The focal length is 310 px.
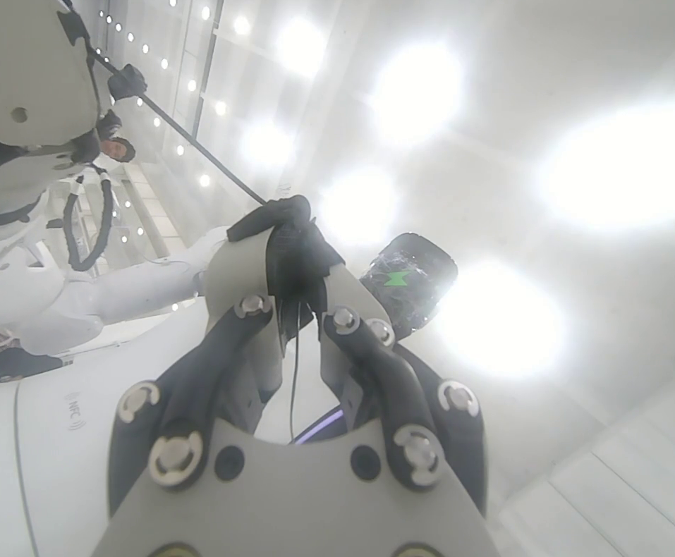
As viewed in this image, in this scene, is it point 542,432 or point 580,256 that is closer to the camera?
point 580,256

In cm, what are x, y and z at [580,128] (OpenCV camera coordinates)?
(211.3, -134.8, 286.2)

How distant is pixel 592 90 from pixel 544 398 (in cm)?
321.5

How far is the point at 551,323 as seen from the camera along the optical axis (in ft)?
11.928

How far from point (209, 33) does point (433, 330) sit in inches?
226.97

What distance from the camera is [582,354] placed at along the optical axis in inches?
145.69

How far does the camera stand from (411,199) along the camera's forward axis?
3.864 meters

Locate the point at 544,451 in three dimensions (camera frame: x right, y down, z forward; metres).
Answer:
(2.436, 2.018, 4.381)

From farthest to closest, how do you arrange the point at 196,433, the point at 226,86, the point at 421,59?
the point at 226,86, the point at 421,59, the point at 196,433

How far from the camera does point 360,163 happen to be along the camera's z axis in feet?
13.509

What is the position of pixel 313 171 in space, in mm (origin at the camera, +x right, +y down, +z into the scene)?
(-388, -1633, 4535)

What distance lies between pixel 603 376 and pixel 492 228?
1.911m

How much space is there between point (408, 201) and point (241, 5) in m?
4.083

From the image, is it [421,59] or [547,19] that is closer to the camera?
[547,19]

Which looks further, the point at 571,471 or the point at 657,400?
the point at 571,471

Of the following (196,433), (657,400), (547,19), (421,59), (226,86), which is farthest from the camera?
(226,86)

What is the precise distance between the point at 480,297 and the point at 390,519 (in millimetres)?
4063

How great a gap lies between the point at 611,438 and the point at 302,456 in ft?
17.420

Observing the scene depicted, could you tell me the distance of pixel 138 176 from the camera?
18.516ft

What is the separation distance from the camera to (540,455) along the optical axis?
4418mm

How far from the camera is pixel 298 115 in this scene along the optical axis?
4.399m

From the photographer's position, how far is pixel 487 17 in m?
3.004

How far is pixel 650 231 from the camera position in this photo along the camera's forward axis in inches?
116.57
